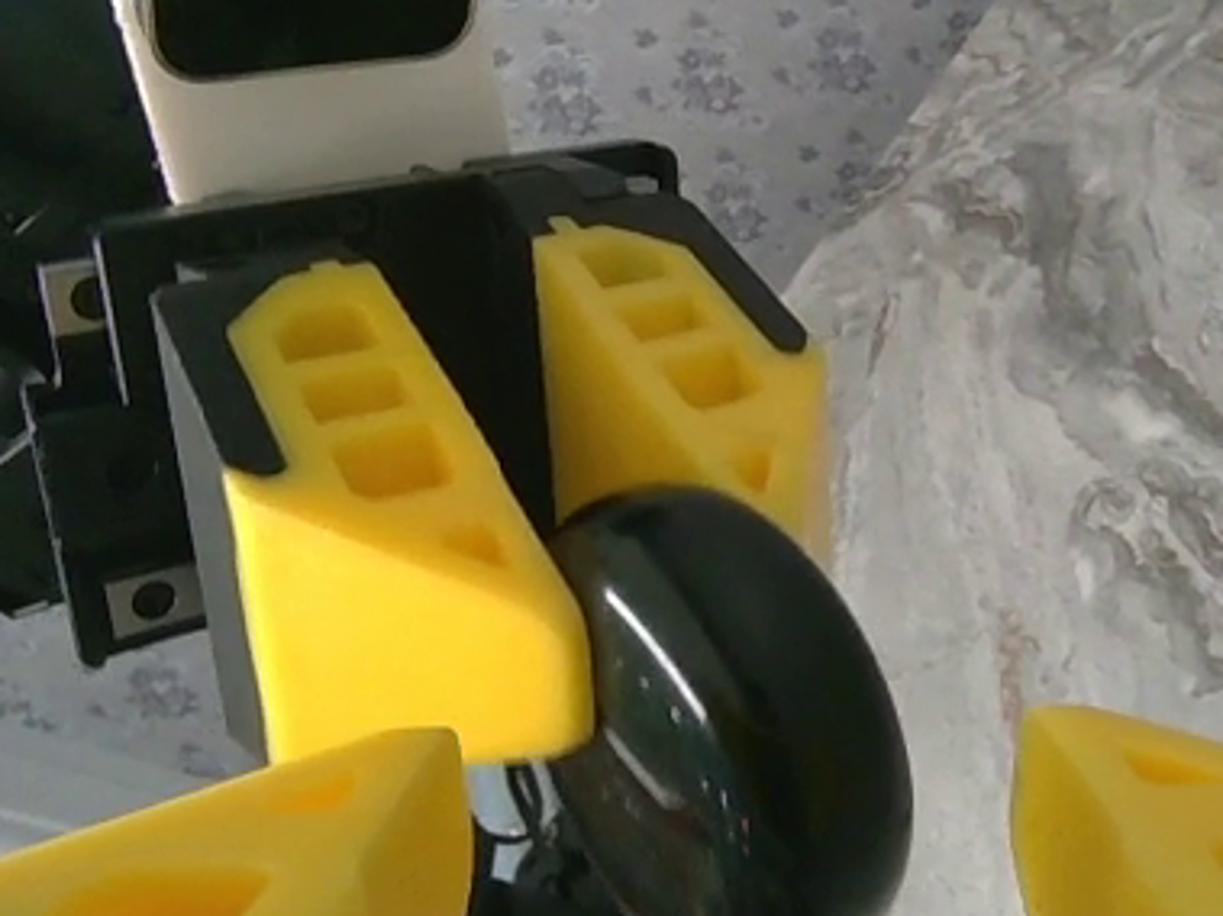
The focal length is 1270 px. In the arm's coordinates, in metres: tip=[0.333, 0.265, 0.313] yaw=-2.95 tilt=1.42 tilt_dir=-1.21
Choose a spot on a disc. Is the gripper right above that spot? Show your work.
Disc: at (737, 746)
Going straight down, the gripper lands: below the image
Error right in the image: about -0.007 m
Error up in the image: about 0.007 m
Image right, in the arm's axes = (cos(yaw), sin(yaw)) = (cos(-2.95), sin(-2.95)) = (-0.982, -0.190)
Image up, in the arm's axes = (-sin(yaw), cos(yaw)) = (0.190, -0.982)
Move = error right * image right + error up * image up = -0.007 * (-0.982, -0.190) + 0.007 * (0.190, -0.982) = (0.008, -0.006) m
New position = tip + move = (0.333, 0.265) + (0.008, -0.006) = (0.341, 0.259) m
Distance to move = sqrt(0.008^2 + (-0.006)^2) = 0.010 m
Lined up (within 0.02 m)? 0.010 < 0.02, so yes
